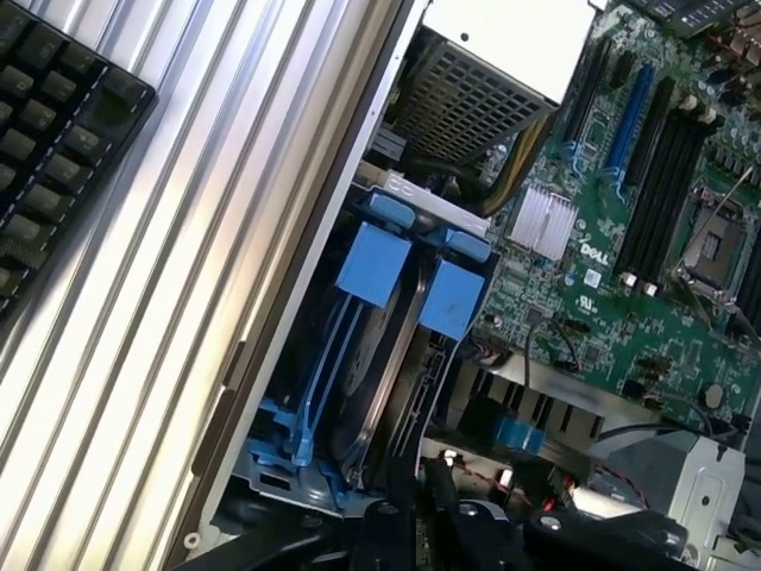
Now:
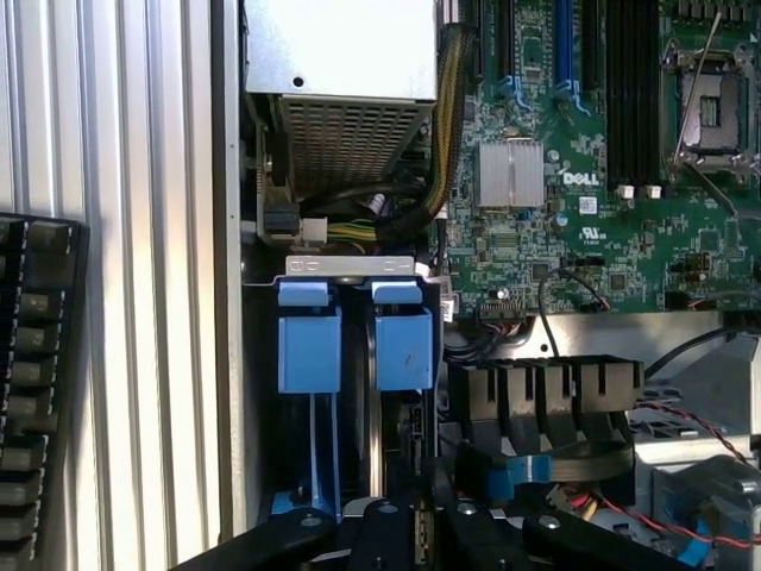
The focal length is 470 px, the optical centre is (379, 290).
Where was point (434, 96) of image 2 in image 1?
[560, 102]
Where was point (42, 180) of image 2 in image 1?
[132, 38]
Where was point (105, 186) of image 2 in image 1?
[188, 71]
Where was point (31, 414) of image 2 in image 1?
[27, 240]
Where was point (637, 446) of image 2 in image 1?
[575, 489]
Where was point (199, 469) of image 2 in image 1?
[152, 369]
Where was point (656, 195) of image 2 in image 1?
[651, 293]
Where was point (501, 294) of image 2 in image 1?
[496, 321]
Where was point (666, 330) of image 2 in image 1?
[614, 413]
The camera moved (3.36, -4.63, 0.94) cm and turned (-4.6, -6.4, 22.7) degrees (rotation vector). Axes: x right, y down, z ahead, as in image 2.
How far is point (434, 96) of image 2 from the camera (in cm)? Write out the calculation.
Same point in image 1: (560, 102)
Lens distortion: small
Without the rotation = (560, 102) rotated by (4.6, 6.4, -22.7) degrees = (527, -24)
Shift in y = -24 - 96 = -120 px
Pixels from centre = -24 - 290 = -314 px
Depth = (focal length * move down - pixels from centre * move ahead) / shift = (470 * (-4.63) - (-314) * 0.94) / (-120) = (-2176.1 - (-295.16)) / (-120) = -1880.94 / (-120) = 15.7 cm
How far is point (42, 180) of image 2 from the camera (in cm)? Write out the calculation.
Same point in image 1: (132, 38)
Lens distortion: small
Without the rotation = (132, 38) rotated by (4.6, 6.4, -22.7) degrees = (105, 110)
Shift in y = 110 - 180 = -70 px
Pixels from centre = 110 - 290 = -180 px
Depth = (focal length * move down - pixels from centre * move ahead) / shift = (470 * (-4.63) - (-180) * 0.94) / (-70) = (-2176.1 - (-169.2)) / (-70) = -2006.9 / (-70) = 28.7 cm
